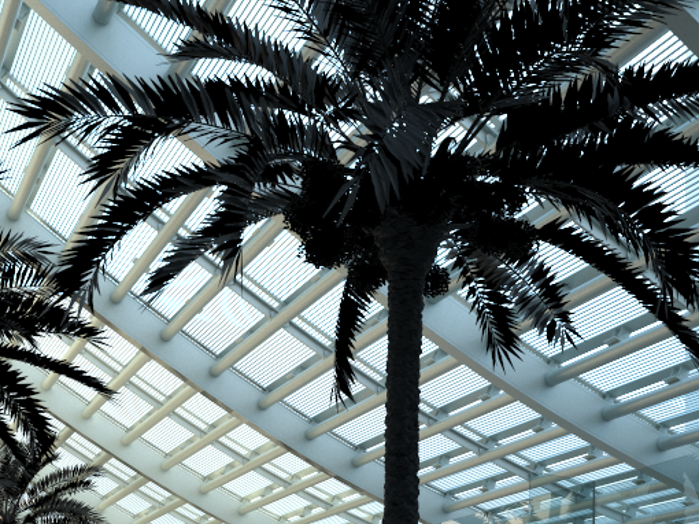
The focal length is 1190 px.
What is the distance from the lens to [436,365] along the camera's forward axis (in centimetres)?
1631

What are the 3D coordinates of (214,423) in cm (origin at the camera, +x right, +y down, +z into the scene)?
(-258, 301, 2293)

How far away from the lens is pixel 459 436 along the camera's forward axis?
18238mm

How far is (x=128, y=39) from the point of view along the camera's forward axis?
1442 cm

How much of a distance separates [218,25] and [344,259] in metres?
1.87

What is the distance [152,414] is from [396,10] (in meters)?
16.0

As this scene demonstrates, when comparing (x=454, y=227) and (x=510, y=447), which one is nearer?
(x=454, y=227)

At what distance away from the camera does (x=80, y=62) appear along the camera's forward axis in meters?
15.1

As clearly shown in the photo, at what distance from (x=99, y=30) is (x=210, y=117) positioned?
6.54m

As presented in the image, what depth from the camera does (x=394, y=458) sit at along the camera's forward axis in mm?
7923

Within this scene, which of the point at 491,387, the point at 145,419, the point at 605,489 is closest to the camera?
the point at 605,489

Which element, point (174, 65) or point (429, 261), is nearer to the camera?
point (429, 261)

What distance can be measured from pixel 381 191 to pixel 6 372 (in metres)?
7.05

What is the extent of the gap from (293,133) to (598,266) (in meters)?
2.70

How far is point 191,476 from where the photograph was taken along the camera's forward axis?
84.0 ft

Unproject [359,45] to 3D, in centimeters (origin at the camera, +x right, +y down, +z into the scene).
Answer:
(7, -127, 790)

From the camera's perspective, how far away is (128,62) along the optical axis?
14.3 meters

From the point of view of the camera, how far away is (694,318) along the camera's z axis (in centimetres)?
1288

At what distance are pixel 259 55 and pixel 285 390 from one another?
11.4 meters

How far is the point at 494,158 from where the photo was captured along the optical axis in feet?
30.6

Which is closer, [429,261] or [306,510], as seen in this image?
[429,261]

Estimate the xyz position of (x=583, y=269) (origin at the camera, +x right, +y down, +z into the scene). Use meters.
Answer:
(2.62, 0.07, 13.72)

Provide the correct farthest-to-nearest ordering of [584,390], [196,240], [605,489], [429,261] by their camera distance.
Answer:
1. [584,390]
2. [196,240]
3. [429,261]
4. [605,489]
